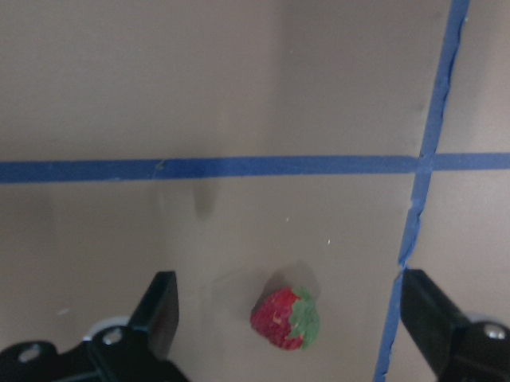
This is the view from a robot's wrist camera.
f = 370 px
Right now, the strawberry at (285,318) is 37 mm from the gripper tips.
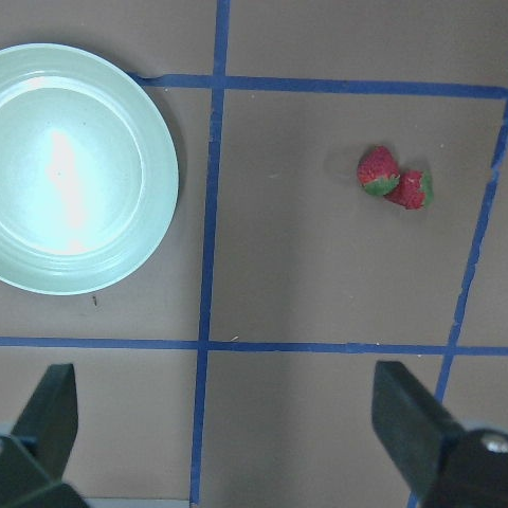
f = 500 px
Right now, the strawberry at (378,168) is 287 mm from the gripper tips.
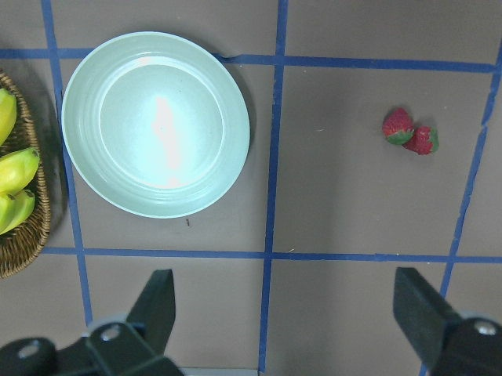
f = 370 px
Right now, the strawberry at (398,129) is 285 mm from the gripper tips.
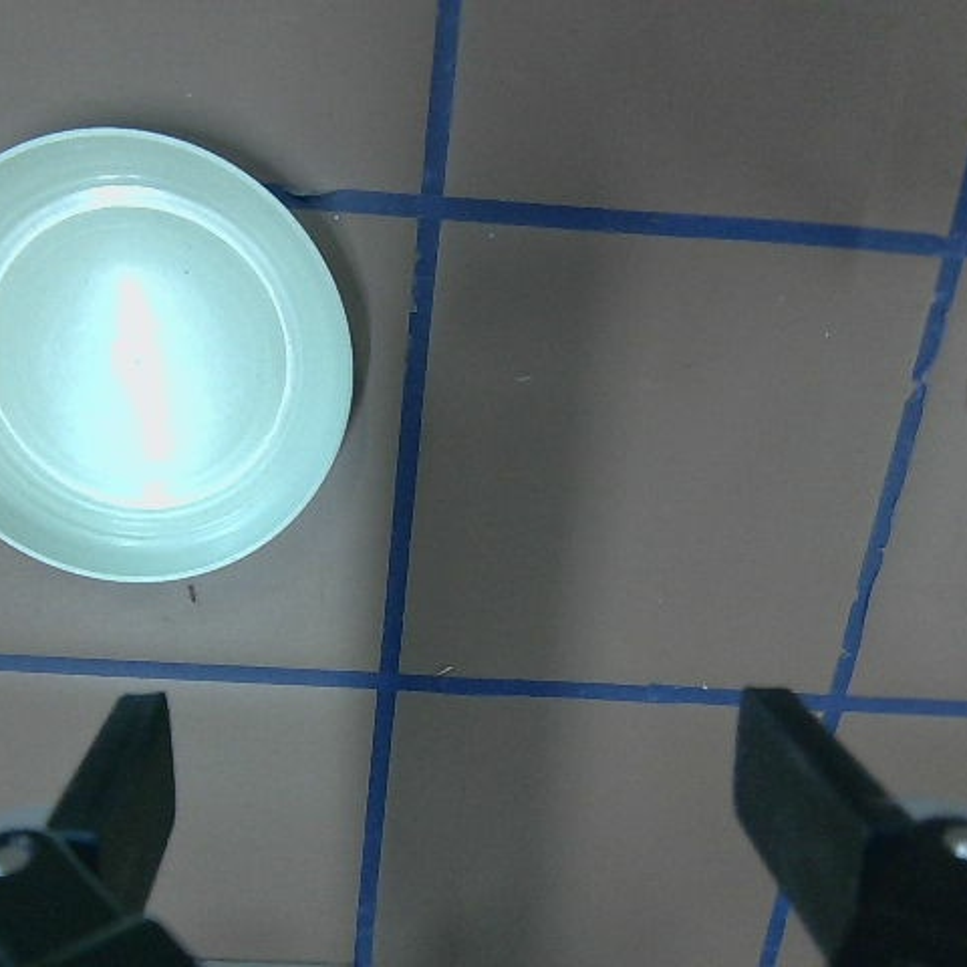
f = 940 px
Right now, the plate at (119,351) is 309 mm from the gripper tips.
